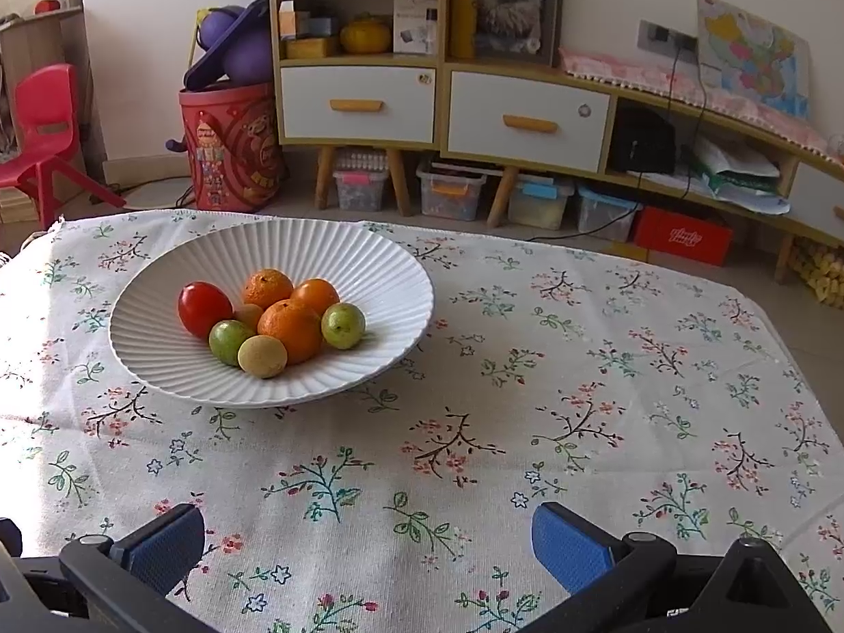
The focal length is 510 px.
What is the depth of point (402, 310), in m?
0.320
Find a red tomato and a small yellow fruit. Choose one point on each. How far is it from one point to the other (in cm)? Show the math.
Red tomato: at (203, 309), depth: about 31.0 cm
Small yellow fruit: at (263, 357), depth: about 28.2 cm
Gap in the image plane: about 5.6 cm
Depth gap = 31.0 - 28.2 = 2.8 cm
Straight-line distance = sqrt(gap in the image plane^2 + depth gap^2) = sqrt(5.6^2 + 2.8^2) = 6.3 cm
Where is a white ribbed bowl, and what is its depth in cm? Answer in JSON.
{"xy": [372, 280], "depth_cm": 35.6}
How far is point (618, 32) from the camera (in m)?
0.978
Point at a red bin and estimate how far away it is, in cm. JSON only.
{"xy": [232, 143], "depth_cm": 115.8}
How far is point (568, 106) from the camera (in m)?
0.943
